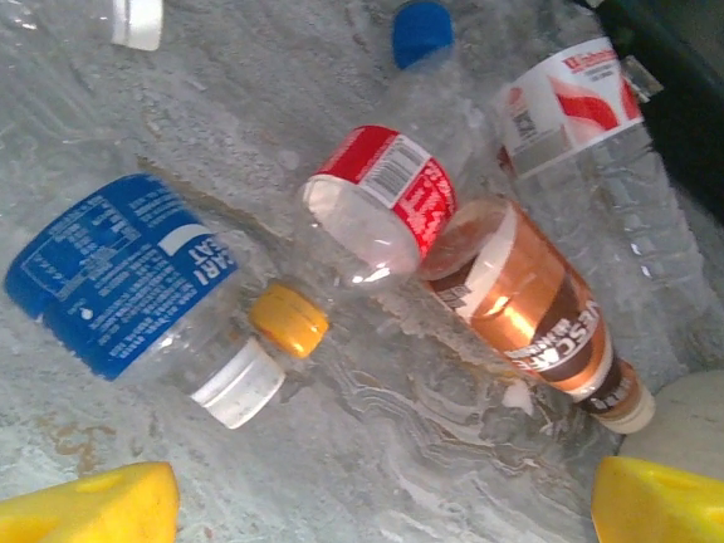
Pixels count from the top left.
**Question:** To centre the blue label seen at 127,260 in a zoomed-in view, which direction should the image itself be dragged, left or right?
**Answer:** Right

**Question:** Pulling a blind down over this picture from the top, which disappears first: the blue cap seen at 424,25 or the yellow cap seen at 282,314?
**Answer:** The blue cap

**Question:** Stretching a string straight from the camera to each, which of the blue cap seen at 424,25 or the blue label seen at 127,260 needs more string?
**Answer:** The blue cap

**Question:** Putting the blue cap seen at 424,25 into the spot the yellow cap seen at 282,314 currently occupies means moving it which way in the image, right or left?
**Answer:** Left

